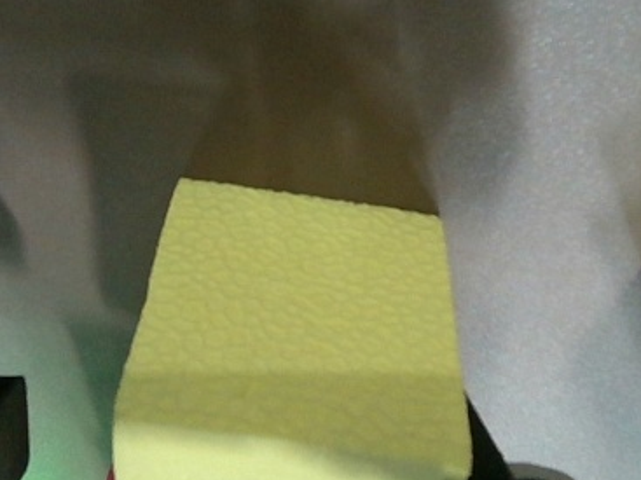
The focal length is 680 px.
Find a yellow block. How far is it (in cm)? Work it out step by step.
Position in the image: (290, 414)
Edges: (124, 376), (460, 376)
Apparent size = 460 - 124 = 336 px
Actual size ≈ 5.8 cm
Depth = focal length · actual size / apparent size = 680 · 5.8 / 336 = 11.7 cm
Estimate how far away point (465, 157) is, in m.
0.139
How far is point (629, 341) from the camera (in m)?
0.169
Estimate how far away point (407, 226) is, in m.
0.145
